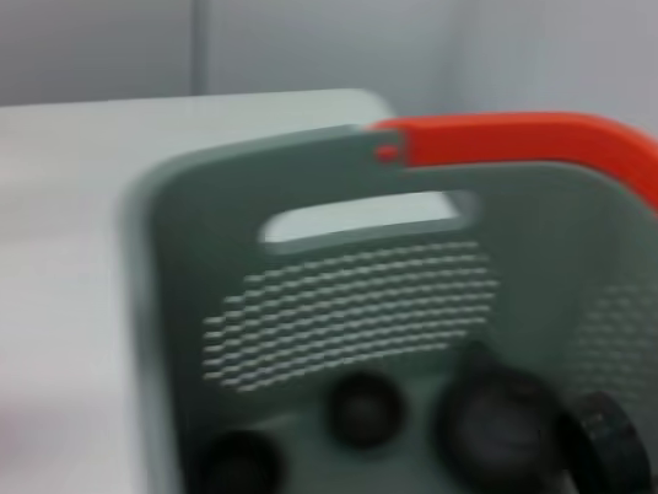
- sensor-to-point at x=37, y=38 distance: 30 in
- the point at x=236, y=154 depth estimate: 13 in
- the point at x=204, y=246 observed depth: 13 in
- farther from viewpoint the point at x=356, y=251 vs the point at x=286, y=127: The point at x=286, y=127
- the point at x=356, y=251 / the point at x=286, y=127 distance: 13 in
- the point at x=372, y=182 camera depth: 14 in
